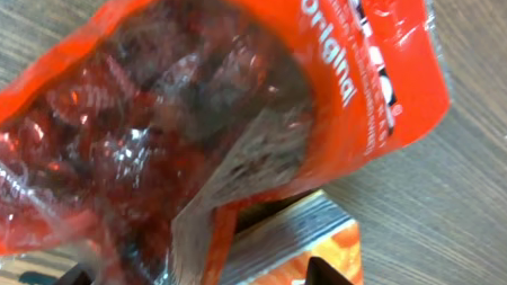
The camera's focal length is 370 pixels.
(1) How far is the red crinkly snack bag at <245, 78> displaced sideways from the gripper fingers? Reply in plain English.
Solution: It's 1 cm to the right.
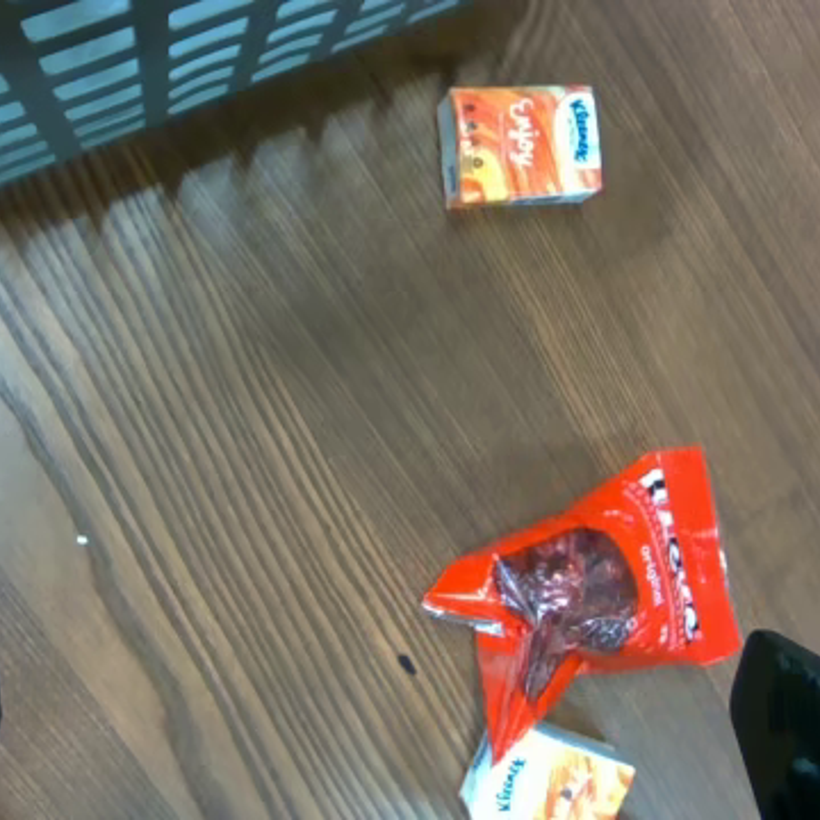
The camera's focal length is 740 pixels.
(2) How far is the red crinkly snack bag at <595, 593> displaced sideways from the gripper fingers? Reply in plain English.
Solution: It's 11 cm to the right.
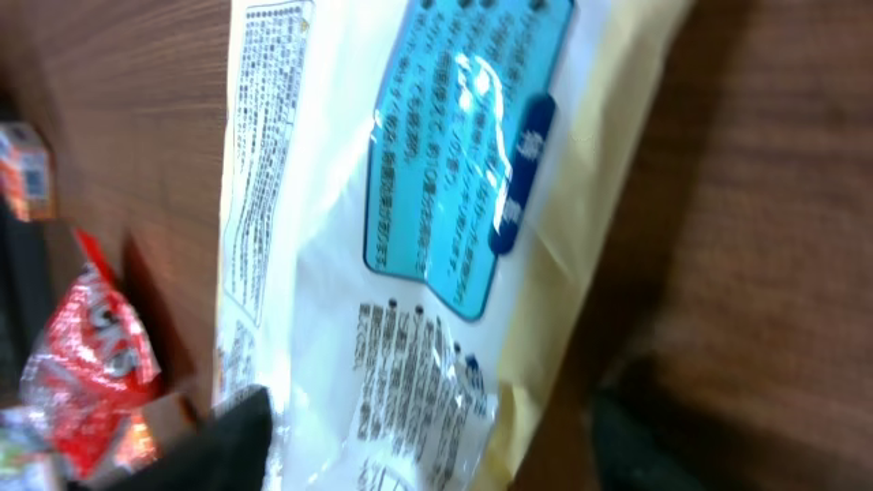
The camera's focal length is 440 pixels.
(3) How far is the red snack bag at <89, 379> displaced sideways from the gripper fingers? Reply in plain English.
Solution: It's 22 cm to the left.
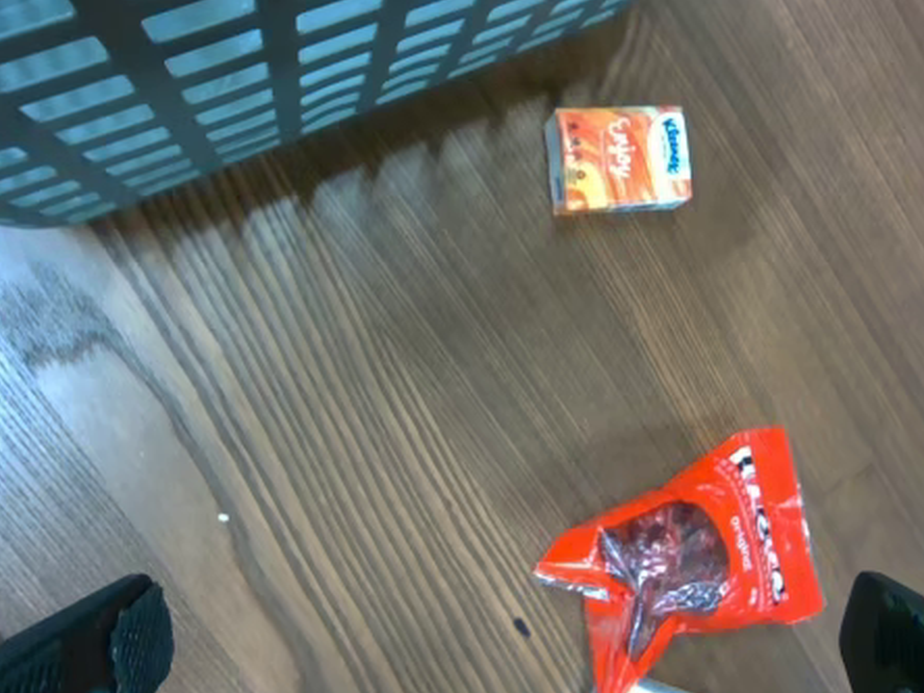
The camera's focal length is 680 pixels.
(4) How far is the red crinkly snack bag at <687, 565> displaced sideways from the gripper fingers? Reply in plain English.
Solution: It's 9 cm to the right.
